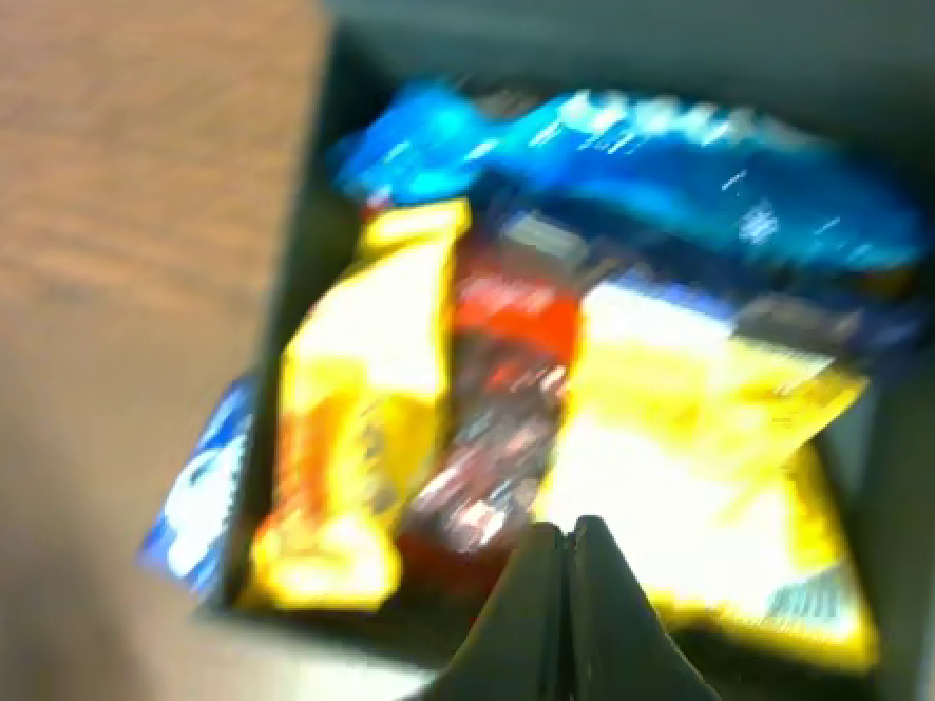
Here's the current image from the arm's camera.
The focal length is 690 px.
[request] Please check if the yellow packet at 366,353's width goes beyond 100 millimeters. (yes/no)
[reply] no
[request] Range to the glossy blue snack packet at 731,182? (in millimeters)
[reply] 204 millimeters
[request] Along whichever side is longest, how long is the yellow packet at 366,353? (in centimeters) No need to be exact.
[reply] 12 centimeters
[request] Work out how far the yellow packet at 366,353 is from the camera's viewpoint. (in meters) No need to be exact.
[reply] 0.20 meters
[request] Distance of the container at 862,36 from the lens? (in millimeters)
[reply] 180 millimeters
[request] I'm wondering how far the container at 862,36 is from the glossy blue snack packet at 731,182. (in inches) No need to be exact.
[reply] 2 inches
